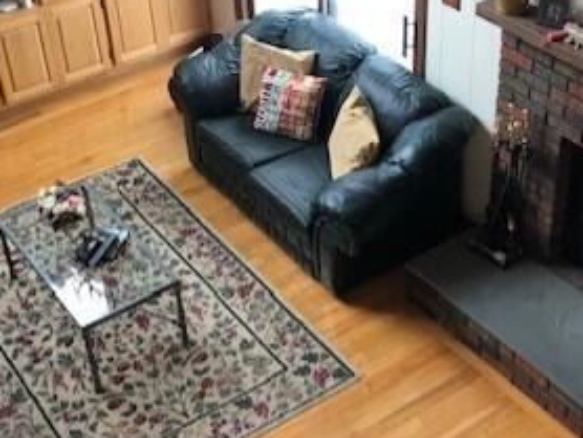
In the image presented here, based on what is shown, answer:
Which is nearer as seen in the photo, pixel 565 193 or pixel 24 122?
pixel 565 193

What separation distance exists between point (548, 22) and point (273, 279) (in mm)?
1884

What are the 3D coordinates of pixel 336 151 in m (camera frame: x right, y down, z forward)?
(0.23, -0.34, 5.35)

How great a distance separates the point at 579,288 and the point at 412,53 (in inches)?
57.6

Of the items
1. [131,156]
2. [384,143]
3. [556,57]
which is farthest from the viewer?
[131,156]

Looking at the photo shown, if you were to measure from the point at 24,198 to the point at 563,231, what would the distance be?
2.98 metres

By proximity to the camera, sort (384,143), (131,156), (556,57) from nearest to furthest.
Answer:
(556,57) → (384,143) → (131,156)

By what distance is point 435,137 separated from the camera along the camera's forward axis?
16.5 feet

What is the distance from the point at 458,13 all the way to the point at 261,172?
1296 millimetres

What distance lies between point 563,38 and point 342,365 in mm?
1740

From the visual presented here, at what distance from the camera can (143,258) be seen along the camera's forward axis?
17.0 feet

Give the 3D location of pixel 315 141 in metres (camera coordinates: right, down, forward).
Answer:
(0.13, -0.42, 5.70)

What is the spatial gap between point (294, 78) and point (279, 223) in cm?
79

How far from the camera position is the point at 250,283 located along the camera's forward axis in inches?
211

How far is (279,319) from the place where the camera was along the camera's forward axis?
5.13 metres

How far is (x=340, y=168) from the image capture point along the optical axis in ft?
17.4

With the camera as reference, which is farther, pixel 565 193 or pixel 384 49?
pixel 384 49

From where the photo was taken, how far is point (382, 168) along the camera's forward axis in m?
5.03

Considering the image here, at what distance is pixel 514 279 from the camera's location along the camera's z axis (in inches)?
197

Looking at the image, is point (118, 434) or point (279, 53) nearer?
point (118, 434)

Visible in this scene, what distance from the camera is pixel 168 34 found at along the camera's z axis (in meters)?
7.05

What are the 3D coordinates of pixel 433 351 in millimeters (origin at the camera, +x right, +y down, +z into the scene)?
(655, 611, 4927)

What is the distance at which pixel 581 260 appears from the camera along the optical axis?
16.5ft
